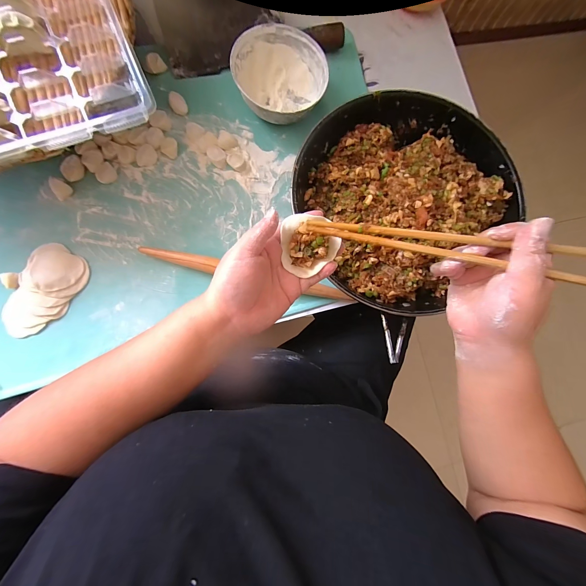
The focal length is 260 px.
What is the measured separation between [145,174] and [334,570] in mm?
501

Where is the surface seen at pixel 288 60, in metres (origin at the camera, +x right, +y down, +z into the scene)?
(-0.008, -0.386, 0.432)

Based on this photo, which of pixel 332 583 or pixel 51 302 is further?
pixel 51 302

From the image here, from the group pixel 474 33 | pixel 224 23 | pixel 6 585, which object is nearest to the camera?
pixel 6 585

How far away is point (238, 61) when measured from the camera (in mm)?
401

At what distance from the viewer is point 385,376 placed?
1.478ft

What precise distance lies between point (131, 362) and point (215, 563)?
0.482 feet

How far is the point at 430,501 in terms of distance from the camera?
0.178m

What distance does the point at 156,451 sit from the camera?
0.173 metres

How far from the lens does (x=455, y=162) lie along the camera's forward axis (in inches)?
14.50

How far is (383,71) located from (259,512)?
659 mm

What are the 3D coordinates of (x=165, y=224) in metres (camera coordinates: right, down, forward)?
(-0.197, -0.106, 0.403)

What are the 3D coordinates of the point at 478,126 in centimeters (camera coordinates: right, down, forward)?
(26.4, -23.7, 37.0)

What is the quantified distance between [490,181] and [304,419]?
0.400 m

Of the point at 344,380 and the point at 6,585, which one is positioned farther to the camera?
the point at 344,380

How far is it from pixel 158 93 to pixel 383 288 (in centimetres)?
48.7

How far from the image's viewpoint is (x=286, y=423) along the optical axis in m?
0.210

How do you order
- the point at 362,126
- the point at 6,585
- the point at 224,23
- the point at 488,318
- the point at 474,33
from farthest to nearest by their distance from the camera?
the point at 474,33 → the point at 224,23 → the point at 362,126 → the point at 488,318 → the point at 6,585

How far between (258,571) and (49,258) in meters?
0.450

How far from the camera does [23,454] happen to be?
0.186m

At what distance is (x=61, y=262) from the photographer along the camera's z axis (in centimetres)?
37.2

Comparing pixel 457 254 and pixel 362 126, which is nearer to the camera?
pixel 457 254

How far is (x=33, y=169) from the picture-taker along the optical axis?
1.242ft
